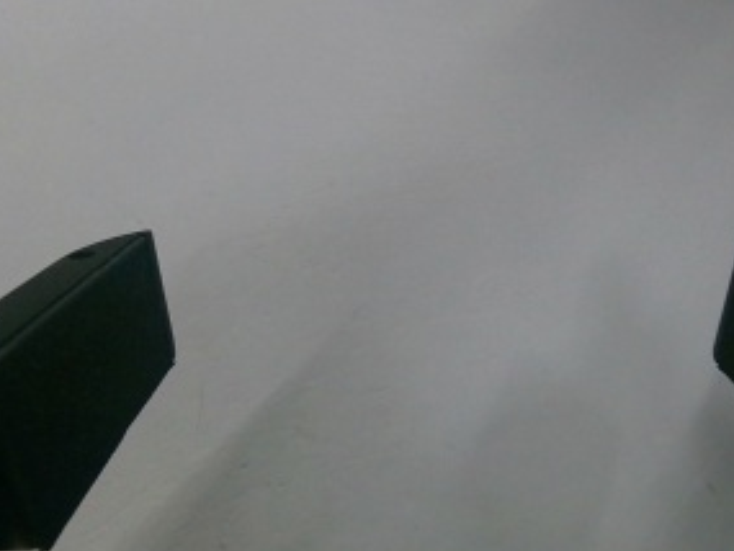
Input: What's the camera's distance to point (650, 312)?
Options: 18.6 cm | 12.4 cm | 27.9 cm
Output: 12.4 cm
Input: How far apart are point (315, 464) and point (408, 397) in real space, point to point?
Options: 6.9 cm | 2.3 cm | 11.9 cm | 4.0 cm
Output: 2.3 cm
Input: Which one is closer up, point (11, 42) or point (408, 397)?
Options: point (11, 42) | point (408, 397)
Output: point (408, 397)
